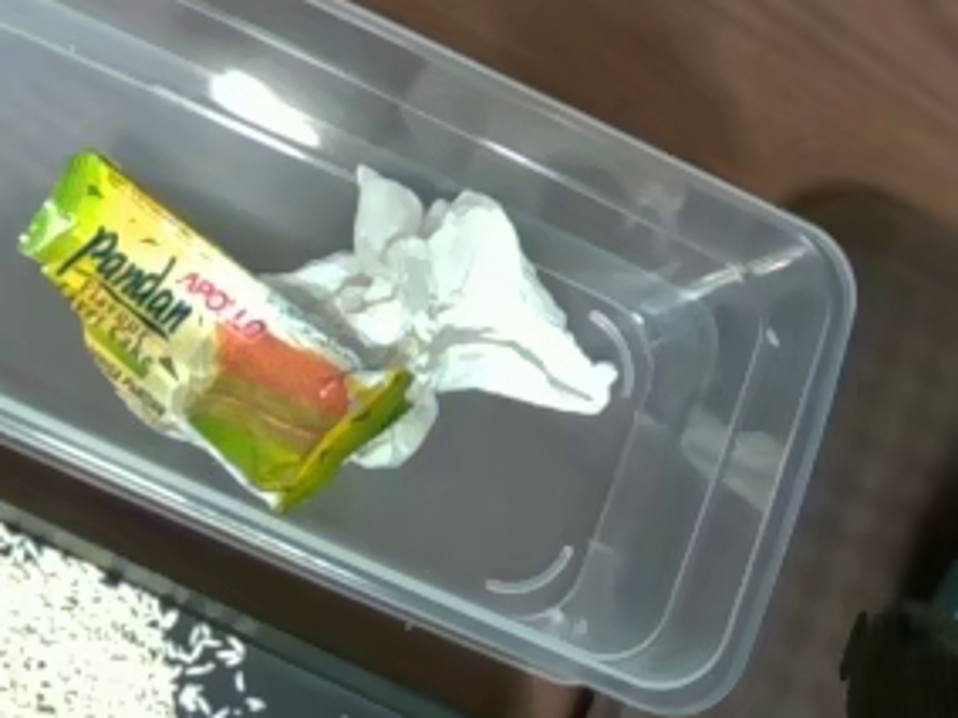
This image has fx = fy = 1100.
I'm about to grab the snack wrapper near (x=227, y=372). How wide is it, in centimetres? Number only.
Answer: 5.6
